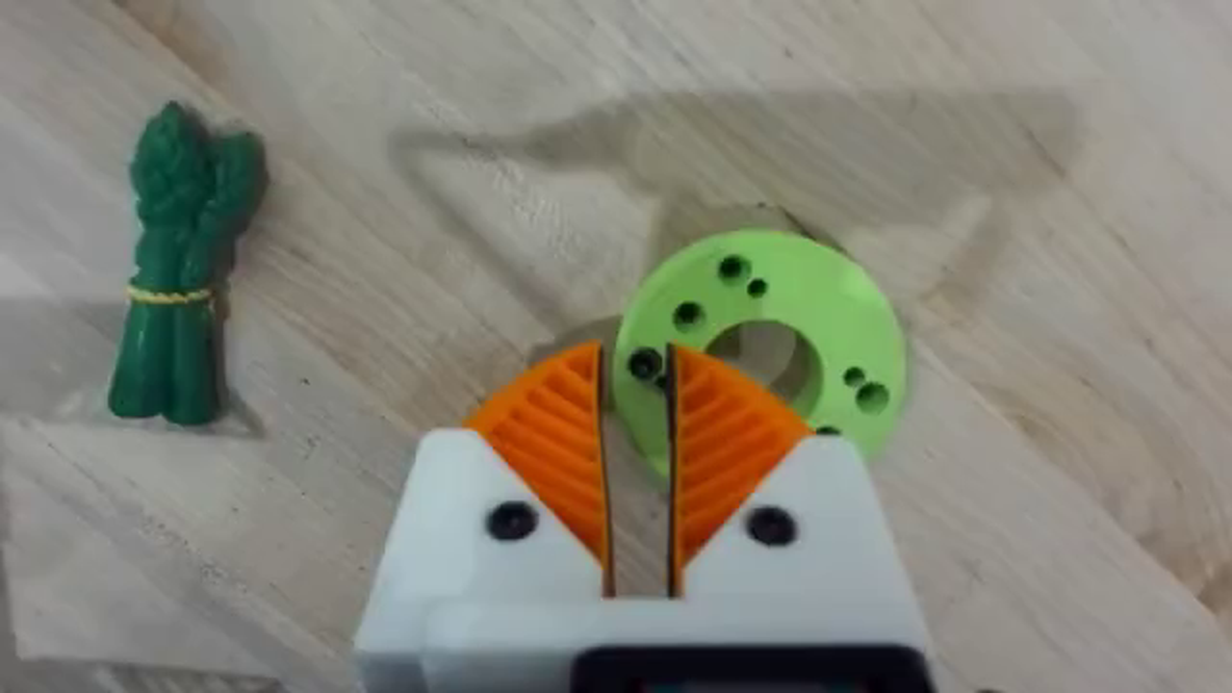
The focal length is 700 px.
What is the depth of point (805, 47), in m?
0.213
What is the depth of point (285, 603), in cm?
25.8
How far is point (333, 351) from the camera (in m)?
0.237
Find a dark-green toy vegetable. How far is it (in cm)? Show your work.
Pixel: (178, 270)
Edge pixels: (167, 420), (204, 124)
Size in the image = sqrt((204 - 167)**2 + (420 - 124)**2) = 298 px
Real size ~ 9.5 cm
Distance from the camera = focal length * real size / size in the image = 700 * 9.5 / 298 = 22.3 cm
